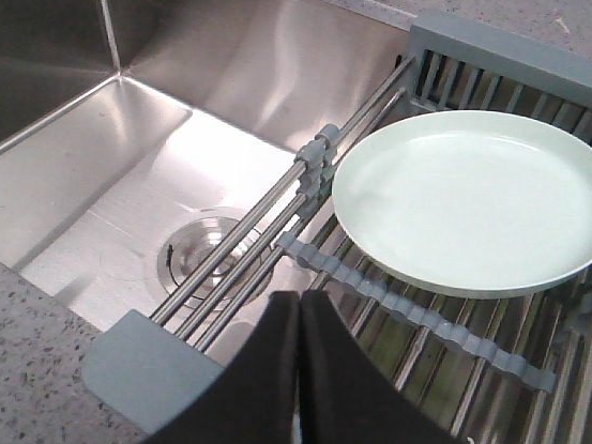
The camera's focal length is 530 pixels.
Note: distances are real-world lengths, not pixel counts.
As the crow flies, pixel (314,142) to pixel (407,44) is 0.14 metres.
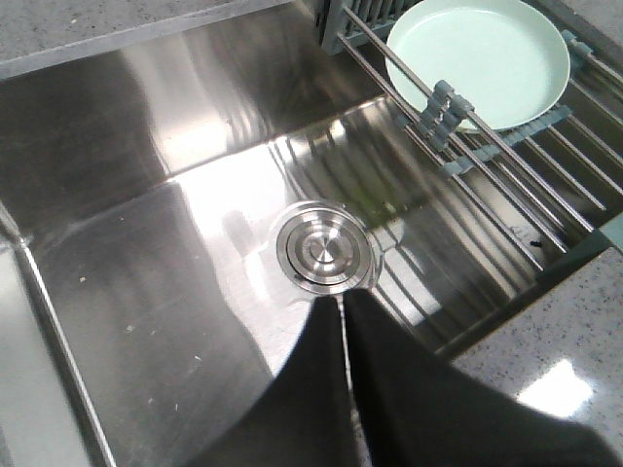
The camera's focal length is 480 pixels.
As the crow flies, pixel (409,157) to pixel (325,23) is 0.19 metres.
